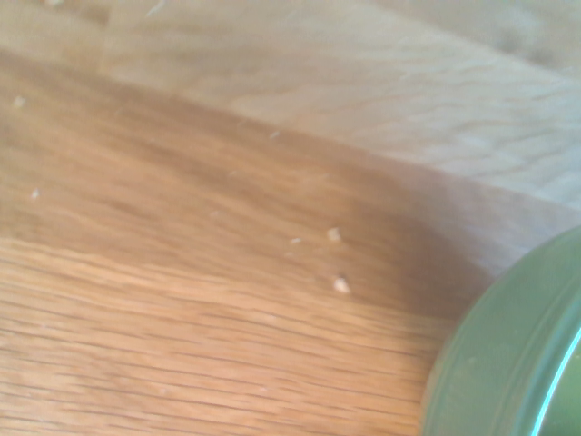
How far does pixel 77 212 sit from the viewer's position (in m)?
0.15

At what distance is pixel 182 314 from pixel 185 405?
0.02 metres

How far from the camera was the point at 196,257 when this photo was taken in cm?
15.7

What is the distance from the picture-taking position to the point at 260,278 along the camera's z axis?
162 mm

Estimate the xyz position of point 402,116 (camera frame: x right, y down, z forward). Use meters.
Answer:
(0.037, -0.032, 0.184)

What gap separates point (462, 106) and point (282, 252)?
0.08m

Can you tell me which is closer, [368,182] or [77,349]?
[77,349]

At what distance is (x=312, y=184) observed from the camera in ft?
0.56

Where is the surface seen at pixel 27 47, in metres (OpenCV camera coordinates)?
(-0.071, -0.045, 0.149)

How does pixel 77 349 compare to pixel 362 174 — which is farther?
pixel 362 174

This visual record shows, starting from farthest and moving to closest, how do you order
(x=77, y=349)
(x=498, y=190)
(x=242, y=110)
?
(x=498, y=190)
(x=242, y=110)
(x=77, y=349)

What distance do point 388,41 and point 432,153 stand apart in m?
0.04

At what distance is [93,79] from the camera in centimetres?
15.3

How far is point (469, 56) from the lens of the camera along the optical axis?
7.69 inches

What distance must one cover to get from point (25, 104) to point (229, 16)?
0.06 meters

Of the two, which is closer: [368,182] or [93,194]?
[93,194]

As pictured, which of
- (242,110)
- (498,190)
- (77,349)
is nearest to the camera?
(77,349)

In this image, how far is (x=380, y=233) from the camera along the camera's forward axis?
0.580 ft

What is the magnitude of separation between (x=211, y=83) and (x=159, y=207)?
0.04 m

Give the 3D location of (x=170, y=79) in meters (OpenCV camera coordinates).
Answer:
(-0.035, -0.039, 0.160)

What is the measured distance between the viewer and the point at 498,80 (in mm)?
199

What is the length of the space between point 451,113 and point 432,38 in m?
0.03

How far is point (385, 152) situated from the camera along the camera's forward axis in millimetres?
181
